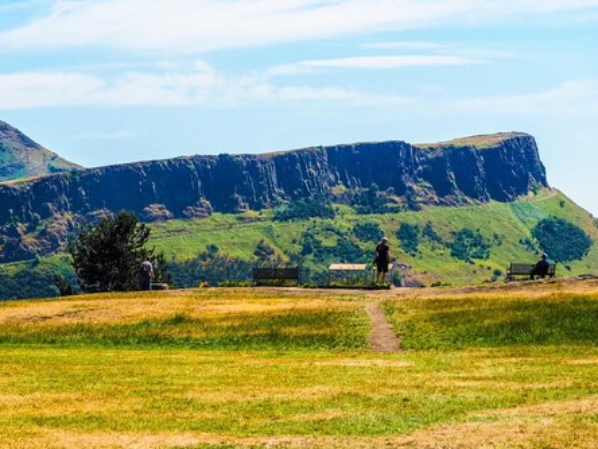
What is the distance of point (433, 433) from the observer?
76.0 feet

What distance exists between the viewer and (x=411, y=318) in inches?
2075

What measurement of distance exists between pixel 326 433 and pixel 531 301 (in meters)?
31.7

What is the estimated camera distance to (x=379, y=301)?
60604mm

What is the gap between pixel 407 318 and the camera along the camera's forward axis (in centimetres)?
5287

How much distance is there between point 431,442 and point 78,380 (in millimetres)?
15972

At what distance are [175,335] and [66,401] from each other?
21.6 m

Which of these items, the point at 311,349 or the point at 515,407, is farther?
the point at 311,349

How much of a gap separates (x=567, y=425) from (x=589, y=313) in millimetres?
27214

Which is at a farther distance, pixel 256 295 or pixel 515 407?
pixel 256 295

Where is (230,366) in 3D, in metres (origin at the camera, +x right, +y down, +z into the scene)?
(-2.59, 5.38, 38.86)

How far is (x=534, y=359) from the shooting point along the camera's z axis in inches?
1553

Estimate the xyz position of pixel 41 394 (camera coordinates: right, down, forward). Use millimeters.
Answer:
(-7776, 5120, 30864)

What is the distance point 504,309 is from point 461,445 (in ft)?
104

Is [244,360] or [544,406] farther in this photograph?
[244,360]

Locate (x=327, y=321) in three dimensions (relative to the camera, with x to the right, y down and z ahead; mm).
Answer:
(1479, 4957, 52167)

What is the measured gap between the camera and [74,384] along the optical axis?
33.1 metres

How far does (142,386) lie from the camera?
32924 mm

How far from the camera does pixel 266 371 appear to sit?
1451 inches

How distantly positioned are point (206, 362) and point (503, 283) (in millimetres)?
29626

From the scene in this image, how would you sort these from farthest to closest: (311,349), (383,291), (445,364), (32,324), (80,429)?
1. (383,291)
2. (32,324)
3. (311,349)
4. (445,364)
5. (80,429)

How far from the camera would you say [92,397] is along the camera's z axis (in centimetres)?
3030

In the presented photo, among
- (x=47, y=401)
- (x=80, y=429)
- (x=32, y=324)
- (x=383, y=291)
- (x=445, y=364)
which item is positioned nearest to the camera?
(x=80, y=429)
